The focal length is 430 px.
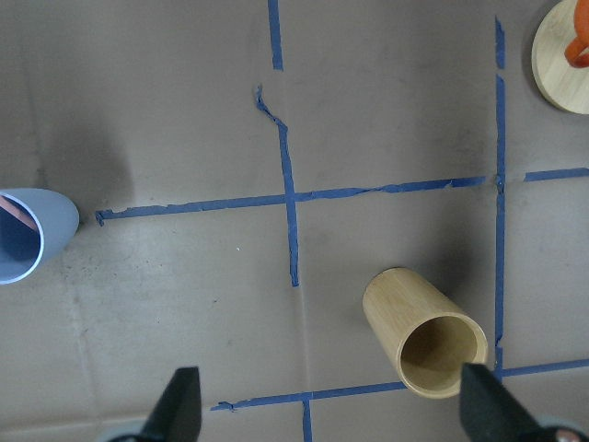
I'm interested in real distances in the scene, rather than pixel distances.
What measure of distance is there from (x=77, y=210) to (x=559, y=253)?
1.775ft

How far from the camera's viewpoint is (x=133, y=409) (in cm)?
49.5

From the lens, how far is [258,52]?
17.00 inches

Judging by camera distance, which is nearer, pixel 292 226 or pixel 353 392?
pixel 292 226

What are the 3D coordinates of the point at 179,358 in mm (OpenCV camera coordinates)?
(-138, 161, 487)

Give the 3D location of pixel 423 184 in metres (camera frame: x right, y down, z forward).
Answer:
(0.136, -0.037, 0.468)

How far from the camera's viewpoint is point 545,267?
49.6 cm

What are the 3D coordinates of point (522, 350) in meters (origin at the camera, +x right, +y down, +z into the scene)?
(0.270, 0.161, 0.515)

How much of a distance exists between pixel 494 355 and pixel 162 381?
39.6cm

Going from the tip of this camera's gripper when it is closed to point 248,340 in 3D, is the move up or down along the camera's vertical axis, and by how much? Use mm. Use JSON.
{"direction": "down", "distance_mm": 80}

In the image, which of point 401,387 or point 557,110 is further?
point 401,387

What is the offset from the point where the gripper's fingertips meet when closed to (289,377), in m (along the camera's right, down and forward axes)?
(-0.023, 0.127, 0.340)

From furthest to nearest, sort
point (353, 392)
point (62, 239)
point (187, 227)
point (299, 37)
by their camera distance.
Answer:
1. point (353, 392)
2. point (187, 227)
3. point (299, 37)
4. point (62, 239)

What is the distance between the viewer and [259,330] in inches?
19.17

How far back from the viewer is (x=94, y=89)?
428 millimetres

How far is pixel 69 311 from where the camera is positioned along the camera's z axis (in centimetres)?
46.8

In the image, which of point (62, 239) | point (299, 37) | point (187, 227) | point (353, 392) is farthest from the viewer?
point (353, 392)

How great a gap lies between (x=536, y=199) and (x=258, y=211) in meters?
0.313

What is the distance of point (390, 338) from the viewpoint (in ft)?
1.266

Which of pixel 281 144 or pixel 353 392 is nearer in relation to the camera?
pixel 281 144

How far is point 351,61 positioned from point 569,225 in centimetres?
31.3

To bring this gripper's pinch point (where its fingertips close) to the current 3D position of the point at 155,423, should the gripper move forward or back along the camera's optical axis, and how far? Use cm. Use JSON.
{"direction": "back", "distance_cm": 4.9}

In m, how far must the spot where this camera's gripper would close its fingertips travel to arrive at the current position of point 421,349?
0.313

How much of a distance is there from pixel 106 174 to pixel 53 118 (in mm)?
74

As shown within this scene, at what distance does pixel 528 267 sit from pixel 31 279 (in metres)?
0.558

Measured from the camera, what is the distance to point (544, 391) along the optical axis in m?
0.528

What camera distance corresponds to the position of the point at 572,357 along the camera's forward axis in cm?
52.2
